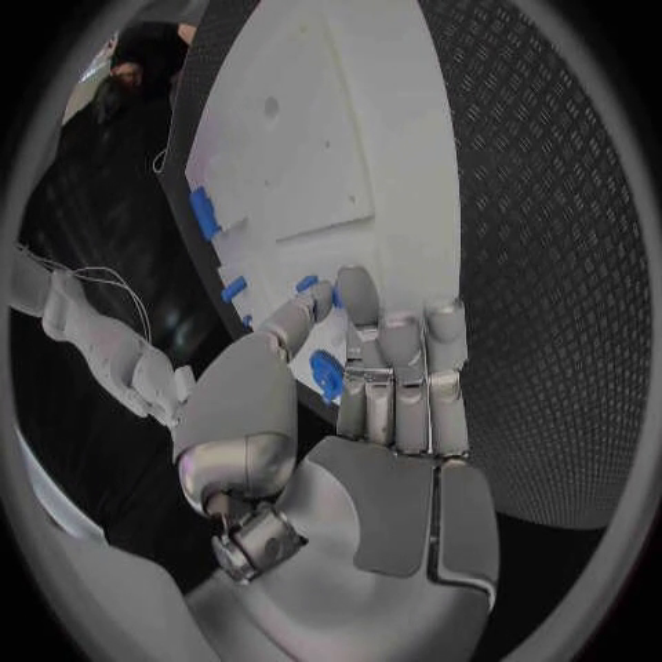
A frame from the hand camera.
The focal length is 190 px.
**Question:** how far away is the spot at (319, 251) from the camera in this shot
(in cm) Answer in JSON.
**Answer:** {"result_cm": 14.7}

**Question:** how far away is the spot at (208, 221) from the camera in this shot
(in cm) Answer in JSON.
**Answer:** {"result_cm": 20.6}

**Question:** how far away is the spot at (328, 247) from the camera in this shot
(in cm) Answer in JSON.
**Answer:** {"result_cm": 14.1}

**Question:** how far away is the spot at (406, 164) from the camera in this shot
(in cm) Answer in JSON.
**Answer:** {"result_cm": 8.1}

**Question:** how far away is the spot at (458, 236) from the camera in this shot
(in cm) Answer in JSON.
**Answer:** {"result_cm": 8.5}

